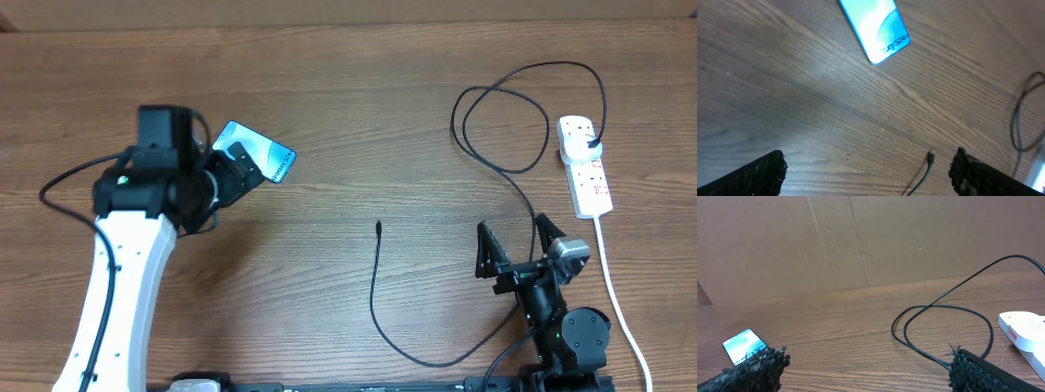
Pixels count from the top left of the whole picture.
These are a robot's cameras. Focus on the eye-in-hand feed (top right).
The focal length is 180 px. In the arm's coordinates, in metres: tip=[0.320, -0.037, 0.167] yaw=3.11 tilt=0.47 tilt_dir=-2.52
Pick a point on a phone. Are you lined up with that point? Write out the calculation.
Phone: pixel (875, 30)
Spot straight below the gripper: (825, 100)
Error right in the picture ≈ 0.074 m
Error up in the picture ≈ 0.102 m
Picture right, in the arm's axes = (cos(yaw), sin(yaw)) = (cos(3.11), sin(3.11)) = (-1.000, 0.032)
Picture up, in the arm's axes = (-sin(yaw), cos(yaw)) = (-0.032, -1.000)
Move = error right × picture right + error up × picture up = 0.074 × (-1.000, 0.032) + 0.102 × (-0.032, -1.000) = (-0.077, -0.100) m
Target = tip + move = (0.320, -0.037) + (-0.077, -0.100) = (0.243, -0.137) m
Distance to move = √((-0.077)² + (-0.100)²) = 0.126 m
Lined up (within 0.02 m)? 0.126 ≥ 0.02, so no
